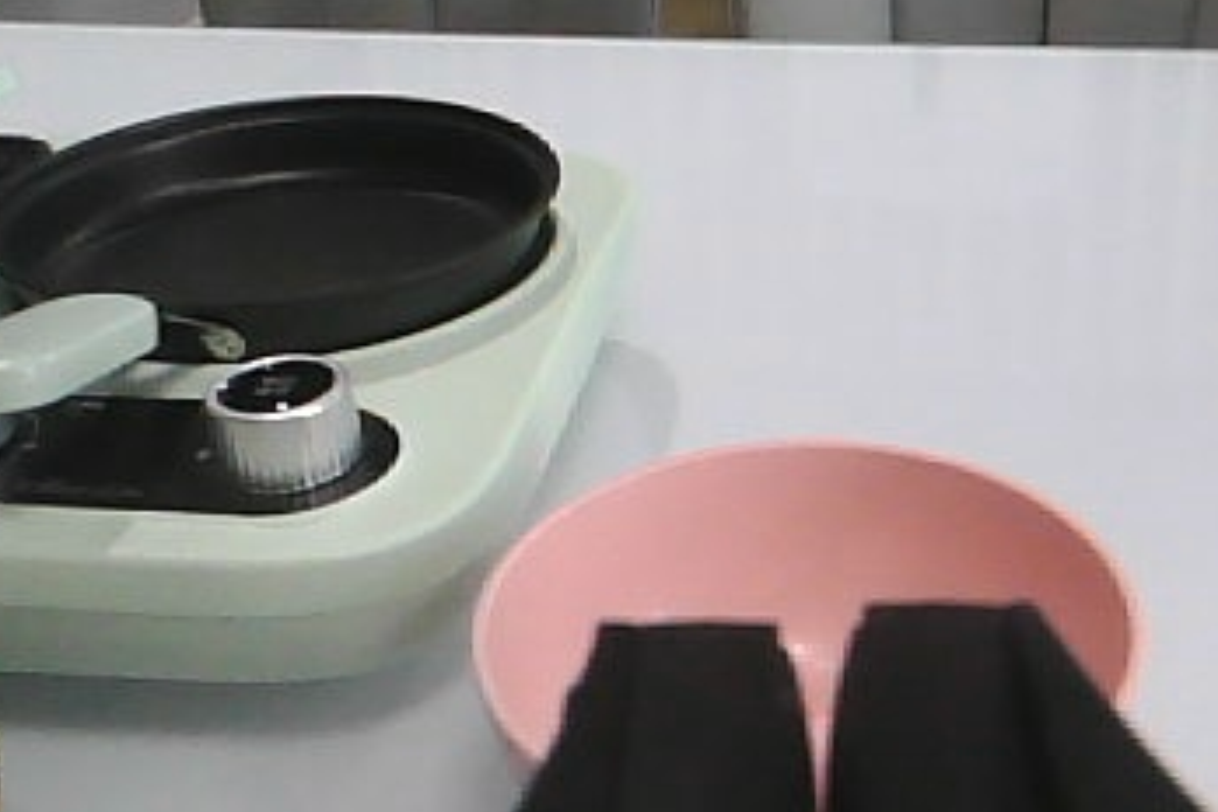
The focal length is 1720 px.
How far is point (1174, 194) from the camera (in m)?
0.705
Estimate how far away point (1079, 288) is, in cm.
62.1
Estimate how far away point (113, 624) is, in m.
0.374
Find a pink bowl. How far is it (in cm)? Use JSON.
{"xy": [761, 533], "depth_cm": 40.0}
